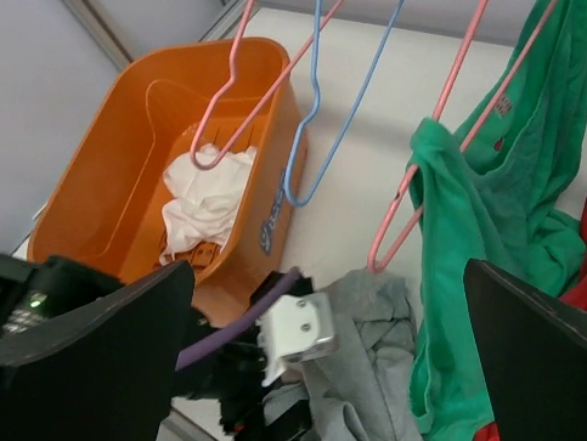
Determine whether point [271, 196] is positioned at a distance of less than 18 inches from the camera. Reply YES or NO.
NO
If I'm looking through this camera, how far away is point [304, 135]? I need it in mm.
I'd say 714 millimeters.
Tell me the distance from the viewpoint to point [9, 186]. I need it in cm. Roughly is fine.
It's roughly 84 centimeters from the lens.
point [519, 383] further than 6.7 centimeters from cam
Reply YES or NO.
YES
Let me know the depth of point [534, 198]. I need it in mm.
It's roughly 499 millimeters from the lens.
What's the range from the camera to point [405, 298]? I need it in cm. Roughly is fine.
Around 54 centimeters.
